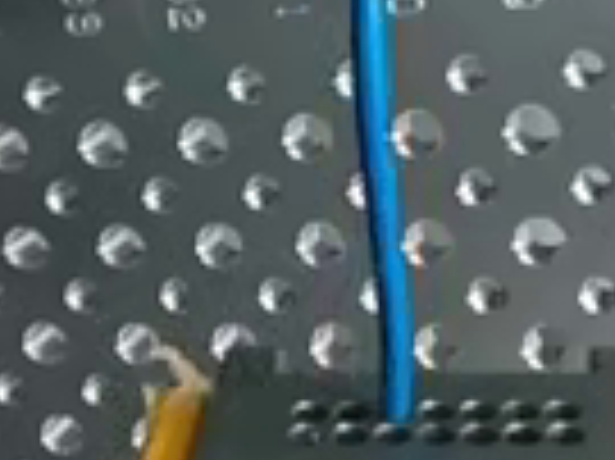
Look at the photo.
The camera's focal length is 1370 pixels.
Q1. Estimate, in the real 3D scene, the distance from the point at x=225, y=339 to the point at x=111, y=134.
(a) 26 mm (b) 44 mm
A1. b

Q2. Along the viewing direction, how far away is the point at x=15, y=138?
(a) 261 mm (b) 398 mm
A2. a

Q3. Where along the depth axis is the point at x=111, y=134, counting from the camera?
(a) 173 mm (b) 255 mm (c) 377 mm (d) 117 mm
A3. b

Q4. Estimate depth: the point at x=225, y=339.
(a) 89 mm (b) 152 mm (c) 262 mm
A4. c

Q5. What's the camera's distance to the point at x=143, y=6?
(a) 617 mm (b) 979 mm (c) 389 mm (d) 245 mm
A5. d

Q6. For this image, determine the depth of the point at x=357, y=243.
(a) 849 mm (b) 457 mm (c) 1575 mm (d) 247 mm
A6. d

